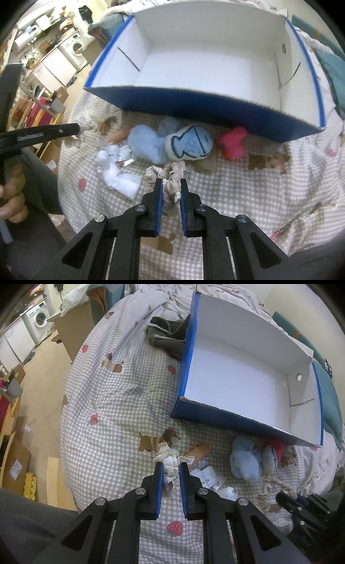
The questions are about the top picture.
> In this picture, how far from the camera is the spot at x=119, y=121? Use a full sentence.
From where the picture was taken, the spot at x=119, y=121 is about 250 mm away.
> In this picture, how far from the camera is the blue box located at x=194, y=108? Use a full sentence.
From where the picture was taken, the blue box located at x=194, y=108 is about 153 mm away.
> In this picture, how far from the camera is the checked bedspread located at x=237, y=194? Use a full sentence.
From where the picture was taken, the checked bedspread located at x=237, y=194 is about 143 mm away.
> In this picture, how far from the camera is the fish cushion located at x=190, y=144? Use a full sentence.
From where the picture was taken, the fish cushion located at x=190, y=144 is about 143 mm away.
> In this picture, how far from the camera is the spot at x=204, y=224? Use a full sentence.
From where the picture was taken, the spot at x=204, y=224 is about 65 mm away.
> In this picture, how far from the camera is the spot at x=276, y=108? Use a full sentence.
From where the picture was taken, the spot at x=276, y=108 is about 177 mm away.
